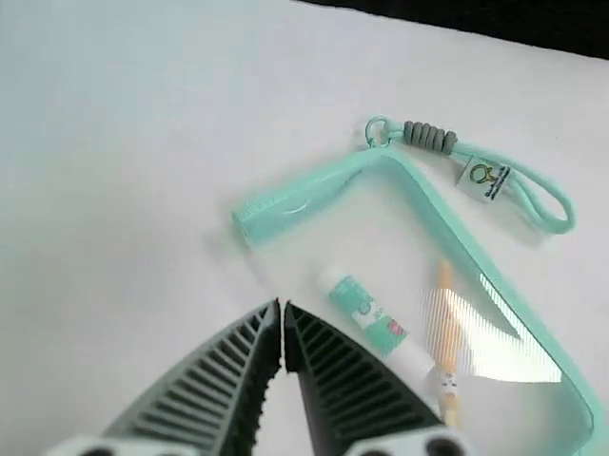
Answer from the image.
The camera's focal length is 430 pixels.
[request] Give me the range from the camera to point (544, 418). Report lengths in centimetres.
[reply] approx. 25.6 cm
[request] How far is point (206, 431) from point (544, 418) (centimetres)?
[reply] approx. 25.1 cm
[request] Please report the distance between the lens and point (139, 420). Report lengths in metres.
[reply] approx. 0.083 m
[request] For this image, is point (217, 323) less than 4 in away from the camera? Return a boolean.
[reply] false
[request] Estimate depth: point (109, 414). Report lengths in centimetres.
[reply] approx. 24.9 cm
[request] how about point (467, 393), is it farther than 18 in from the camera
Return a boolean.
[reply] false
